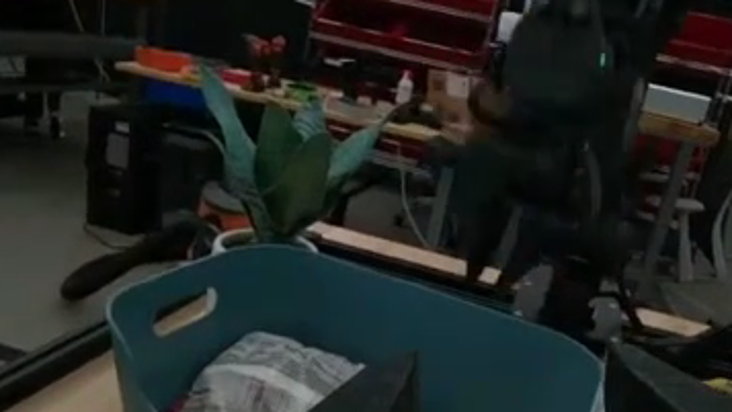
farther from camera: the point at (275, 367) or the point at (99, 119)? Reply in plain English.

I'd go with the point at (99, 119).

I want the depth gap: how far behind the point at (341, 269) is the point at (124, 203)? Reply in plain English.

The point at (124, 203) sits 2.41m further back.

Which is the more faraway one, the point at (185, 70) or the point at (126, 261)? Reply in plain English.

The point at (185, 70) is further.

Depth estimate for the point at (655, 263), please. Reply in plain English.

Approximately 2.93m.

